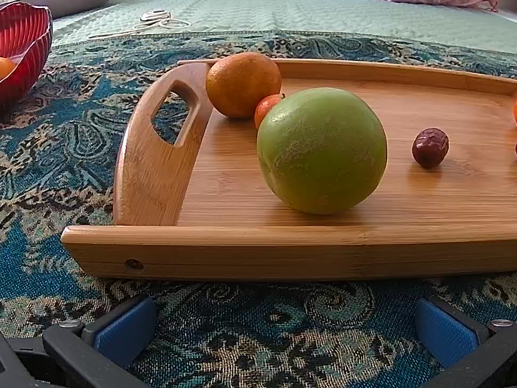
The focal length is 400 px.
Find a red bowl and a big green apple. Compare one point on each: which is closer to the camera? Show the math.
Red bowl: at (18, 32), depth ~ 38.3 cm
Big green apple: at (321, 140), depth ~ 16.0 cm
Depths: 16.0 < 38.3
Closer: big green apple
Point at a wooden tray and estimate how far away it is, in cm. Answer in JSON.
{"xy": [196, 210], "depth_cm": 19.1}
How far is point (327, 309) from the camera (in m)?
0.153
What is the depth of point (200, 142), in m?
0.246
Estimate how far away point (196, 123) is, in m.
0.259
